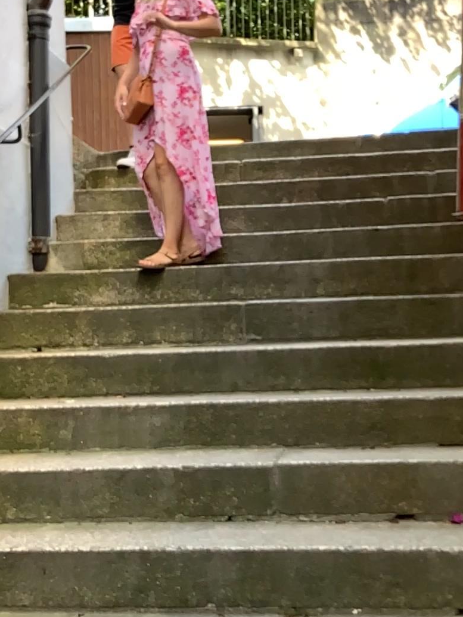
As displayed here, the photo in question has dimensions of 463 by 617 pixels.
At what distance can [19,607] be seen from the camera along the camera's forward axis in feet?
8.82

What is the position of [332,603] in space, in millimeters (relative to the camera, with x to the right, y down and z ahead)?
(269, 783, 2576)

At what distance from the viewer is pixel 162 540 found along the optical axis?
2.80 meters

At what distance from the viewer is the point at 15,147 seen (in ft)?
15.6

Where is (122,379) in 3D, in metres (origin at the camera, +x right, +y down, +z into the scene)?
(-0.42, 0.27, 3.71)

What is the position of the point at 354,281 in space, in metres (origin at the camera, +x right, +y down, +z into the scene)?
(0.53, -0.12, 4.10)

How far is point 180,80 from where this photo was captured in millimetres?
4434

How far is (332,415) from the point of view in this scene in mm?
3327

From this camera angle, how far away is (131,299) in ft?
14.0

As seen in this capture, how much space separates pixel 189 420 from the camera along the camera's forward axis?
3.39m

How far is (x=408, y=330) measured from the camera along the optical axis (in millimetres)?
3648

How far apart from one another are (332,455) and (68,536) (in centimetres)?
85

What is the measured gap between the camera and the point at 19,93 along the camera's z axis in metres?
4.81
